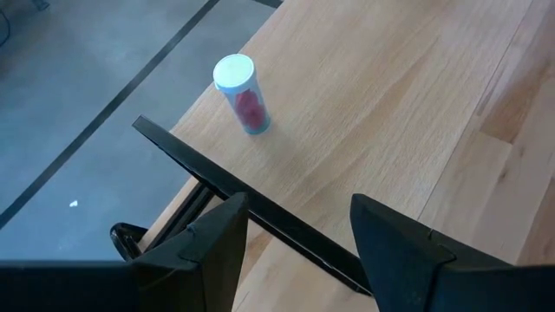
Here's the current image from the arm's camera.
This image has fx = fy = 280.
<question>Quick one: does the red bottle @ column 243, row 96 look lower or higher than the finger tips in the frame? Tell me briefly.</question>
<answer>In the frame, the red bottle @ column 243, row 96 appears higher than the finger tips.</answer>
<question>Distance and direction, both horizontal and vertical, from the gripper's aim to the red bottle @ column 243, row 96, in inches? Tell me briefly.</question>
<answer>Roughly 1.3 inches to the left and 1.2 inches up.</answer>
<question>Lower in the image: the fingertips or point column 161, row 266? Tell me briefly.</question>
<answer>Point column 161, row 266 is lower in the image.</answer>
